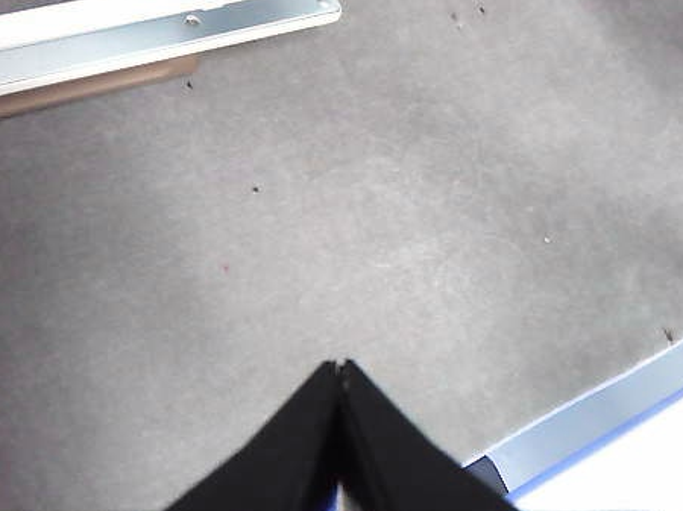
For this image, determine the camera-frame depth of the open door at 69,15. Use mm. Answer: 335
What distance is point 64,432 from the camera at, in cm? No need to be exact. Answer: 32
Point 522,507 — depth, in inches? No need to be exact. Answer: 15
